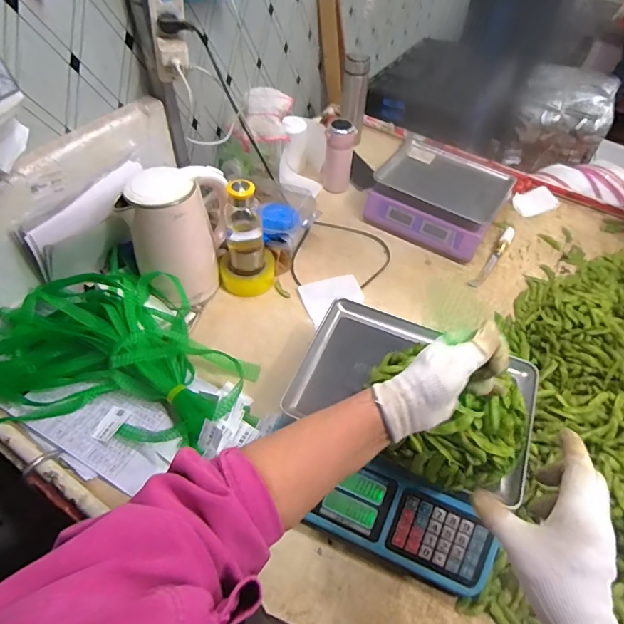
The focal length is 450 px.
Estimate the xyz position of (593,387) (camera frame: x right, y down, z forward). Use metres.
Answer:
(0.458, 0.122, 0.728)

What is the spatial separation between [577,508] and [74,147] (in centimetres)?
85.7

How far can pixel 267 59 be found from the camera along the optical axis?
3.718 feet

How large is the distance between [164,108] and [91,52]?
152 millimetres

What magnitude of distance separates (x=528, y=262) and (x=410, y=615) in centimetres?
76.4

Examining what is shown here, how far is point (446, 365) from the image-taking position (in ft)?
1.33

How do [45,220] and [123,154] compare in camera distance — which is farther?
[123,154]

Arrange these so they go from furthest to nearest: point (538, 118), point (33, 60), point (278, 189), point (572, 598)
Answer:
1. point (538, 118)
2. point (278, 189)
3. point (33, 60)
4. point (572, 598)

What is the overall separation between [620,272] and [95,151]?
106.8 centimetres

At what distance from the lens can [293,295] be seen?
36.41 inches

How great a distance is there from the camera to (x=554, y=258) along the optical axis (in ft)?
3.39

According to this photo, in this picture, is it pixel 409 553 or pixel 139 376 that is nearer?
pixel 409 553

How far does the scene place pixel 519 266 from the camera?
101.2 centimetres

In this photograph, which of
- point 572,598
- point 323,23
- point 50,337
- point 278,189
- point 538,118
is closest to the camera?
point 572,598

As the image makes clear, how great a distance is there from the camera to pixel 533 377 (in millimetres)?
676

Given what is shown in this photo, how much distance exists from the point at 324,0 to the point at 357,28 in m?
0.30

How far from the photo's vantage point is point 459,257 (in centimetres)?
98.1

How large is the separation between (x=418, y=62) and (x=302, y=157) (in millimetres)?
1095

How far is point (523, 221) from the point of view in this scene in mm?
1110

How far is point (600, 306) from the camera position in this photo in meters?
0.85

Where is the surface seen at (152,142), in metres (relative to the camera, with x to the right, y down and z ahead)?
(-0.311, -0.332, 0.874)

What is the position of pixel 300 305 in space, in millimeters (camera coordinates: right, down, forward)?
(-22, -12, 909)

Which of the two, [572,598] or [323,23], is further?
[323,23]
